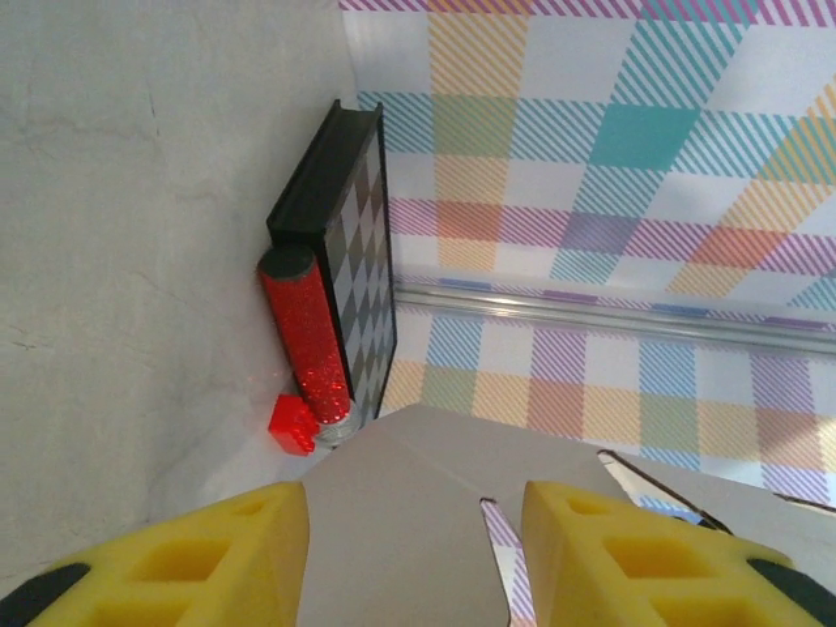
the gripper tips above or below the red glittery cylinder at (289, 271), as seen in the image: below
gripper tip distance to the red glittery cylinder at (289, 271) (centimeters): 27.2
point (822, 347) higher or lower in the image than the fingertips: higher
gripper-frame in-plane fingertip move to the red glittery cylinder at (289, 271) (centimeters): left: 8.1 / down: 5.2
